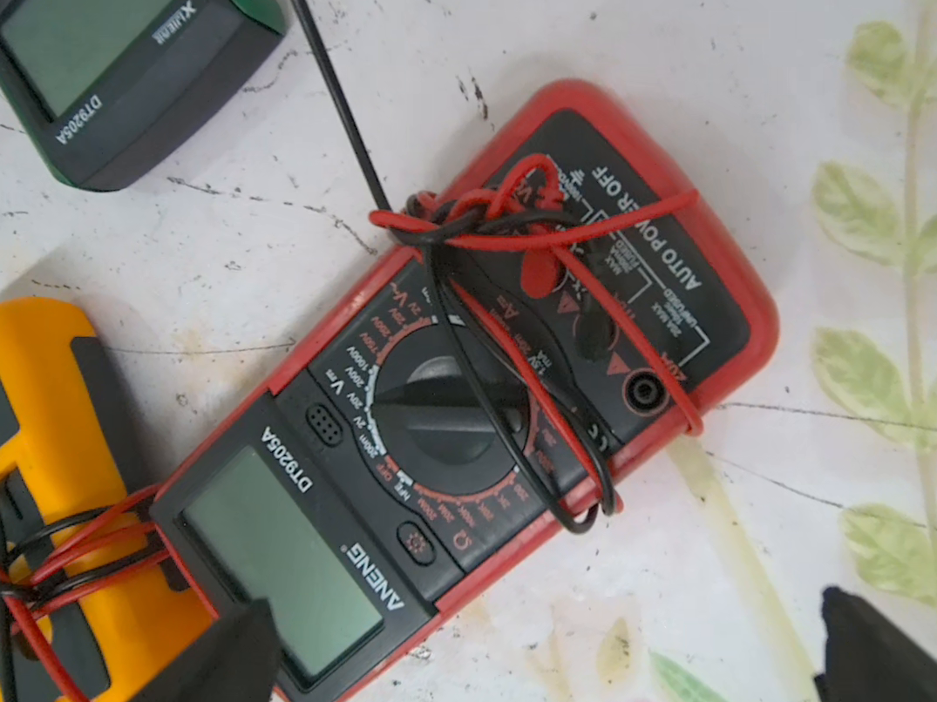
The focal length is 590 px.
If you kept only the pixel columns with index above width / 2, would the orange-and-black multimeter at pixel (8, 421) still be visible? no
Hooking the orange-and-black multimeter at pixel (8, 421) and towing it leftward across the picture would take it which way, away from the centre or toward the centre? away from the centre
